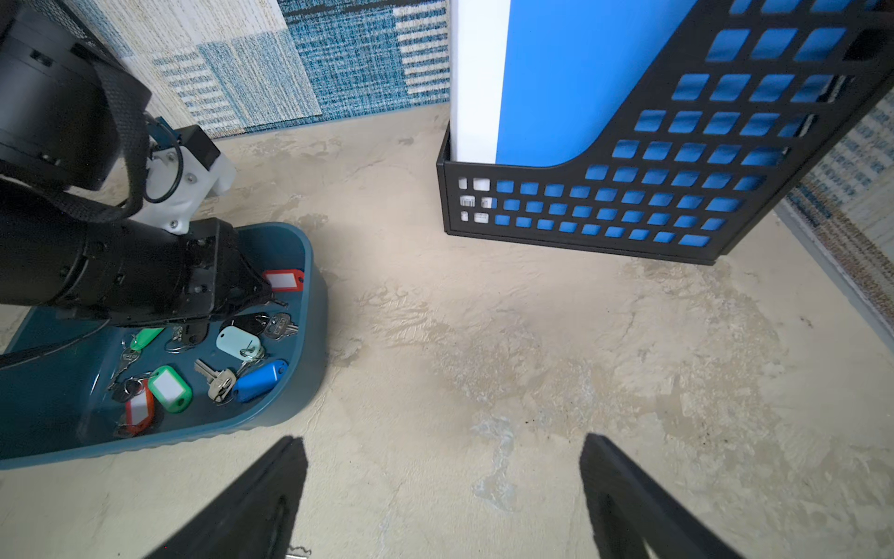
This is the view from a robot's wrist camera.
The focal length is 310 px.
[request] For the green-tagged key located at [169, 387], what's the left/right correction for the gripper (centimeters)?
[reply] Looks like 24.6 cm left.
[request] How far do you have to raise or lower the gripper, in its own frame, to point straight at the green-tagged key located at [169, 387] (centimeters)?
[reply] The gripper should go 12.0 cm down.
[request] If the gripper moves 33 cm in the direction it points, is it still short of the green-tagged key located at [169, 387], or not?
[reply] No.
